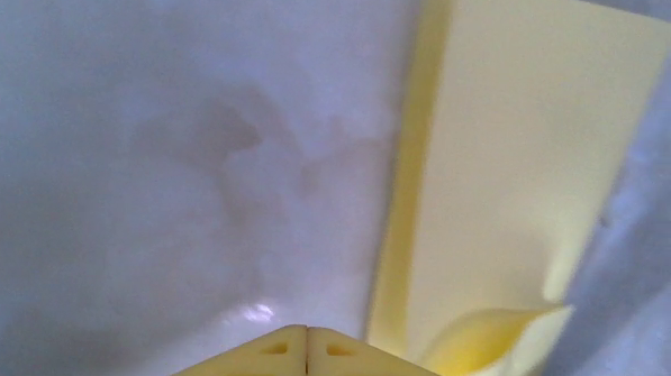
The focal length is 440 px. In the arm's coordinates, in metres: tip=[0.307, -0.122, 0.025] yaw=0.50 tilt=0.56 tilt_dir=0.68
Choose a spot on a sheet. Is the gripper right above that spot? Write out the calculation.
Sheet: pixel (514, 140)
Spot straight below the gripper: (274, 313)
Offset right in the image: about 0.079 m
Offset up in the image: about 0.033 m
Image right, in the arm's axes = (cos(yaw), sin(yaw)) = (cos(0.50), sin(0.50)) = (0.878, 0.479)
Image up, in the arm's axes = (-sin(yaw), cos(yaw)) = (-0.479, 0.878)
Move = offset right * image right + offset up * image up = 0.079 * (0.878, 0.479) + 0.033 * (-0.479, 0.878) = (0.054, 0.067) m
Target = tip + move = (0.307, -0.122) + (0.054, 0.067) = (0.361, -0.055) m
Length of the move = sqrt(0.054^2 + 0.067^2) = 0.086 m
Lined up (within 0.02 m)? 0.086 >= 0.02, so no
